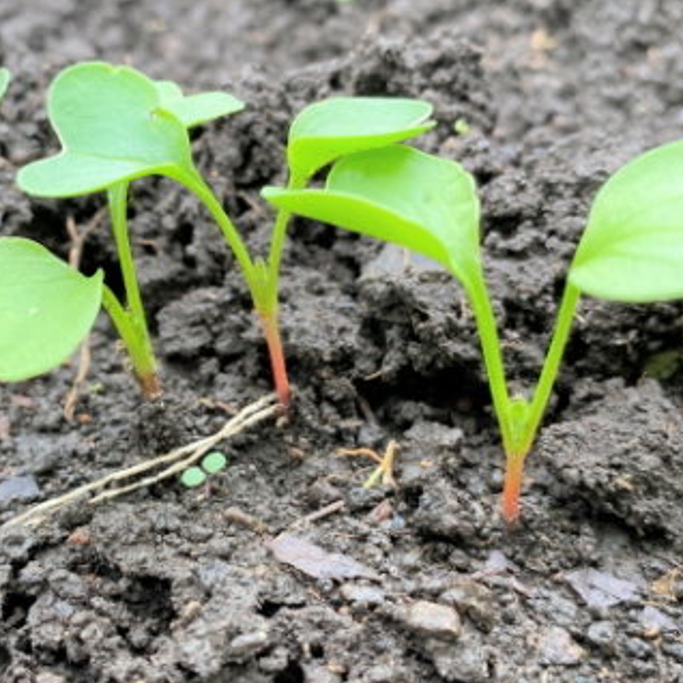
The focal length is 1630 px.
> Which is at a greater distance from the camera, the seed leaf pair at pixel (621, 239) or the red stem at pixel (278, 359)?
the red stem
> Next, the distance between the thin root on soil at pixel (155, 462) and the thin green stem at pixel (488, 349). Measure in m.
~0.039 m
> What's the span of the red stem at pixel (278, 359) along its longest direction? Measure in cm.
~1.0 cm
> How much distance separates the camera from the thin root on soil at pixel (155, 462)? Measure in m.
~0.166 m
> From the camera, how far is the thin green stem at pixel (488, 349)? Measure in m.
~0.144 m
